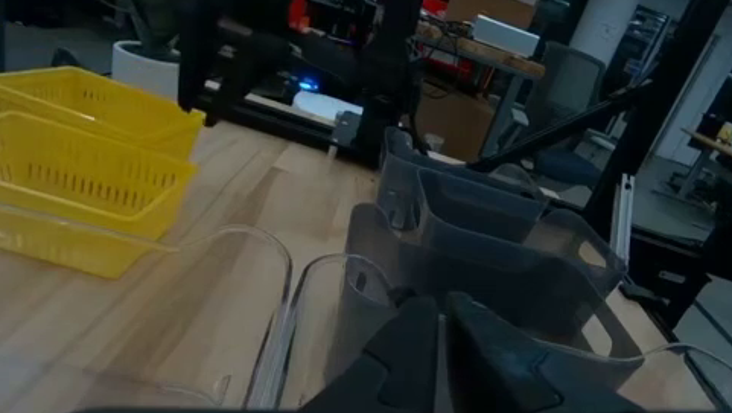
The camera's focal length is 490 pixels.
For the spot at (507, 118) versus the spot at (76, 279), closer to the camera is the spot at (76, 279).
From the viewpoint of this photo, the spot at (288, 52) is 36 cm away.
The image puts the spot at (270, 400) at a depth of 29 cm.
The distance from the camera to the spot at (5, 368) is 27 cm.
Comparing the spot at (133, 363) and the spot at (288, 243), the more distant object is the spot at (288, 243).
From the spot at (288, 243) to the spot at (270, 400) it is 19 cm.
